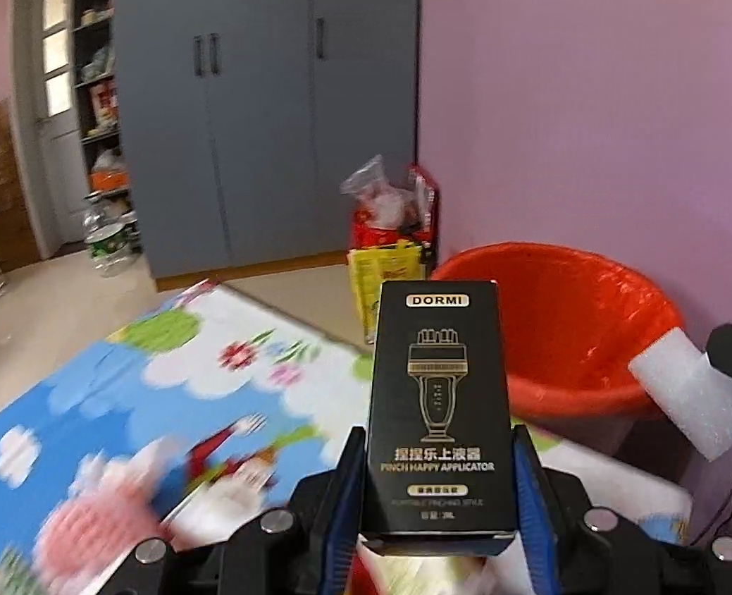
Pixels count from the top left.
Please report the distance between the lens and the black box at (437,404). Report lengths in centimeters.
About 11.4cm.
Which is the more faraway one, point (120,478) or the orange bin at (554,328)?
The orange bin at (554,328).
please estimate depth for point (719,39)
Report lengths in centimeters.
About 27.3cm.
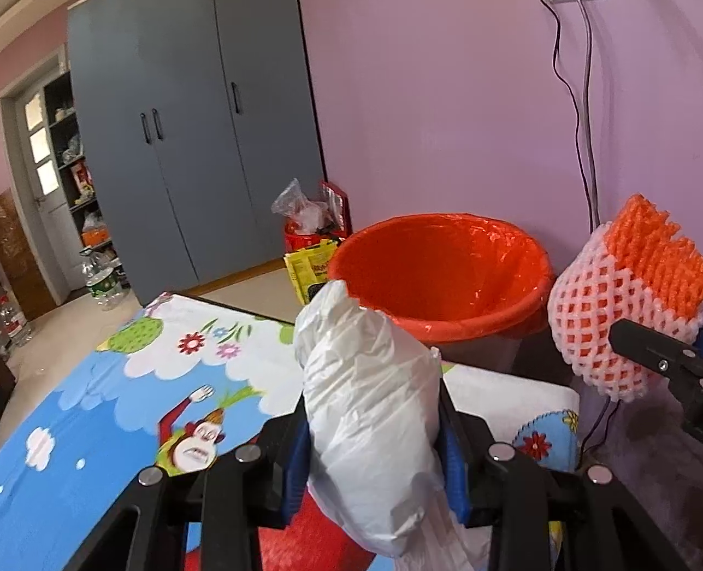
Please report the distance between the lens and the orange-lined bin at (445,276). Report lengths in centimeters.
About 51.0cm.
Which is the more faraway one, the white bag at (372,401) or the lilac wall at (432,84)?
The lilac wall.
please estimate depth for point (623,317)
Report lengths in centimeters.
About 12.5cm.
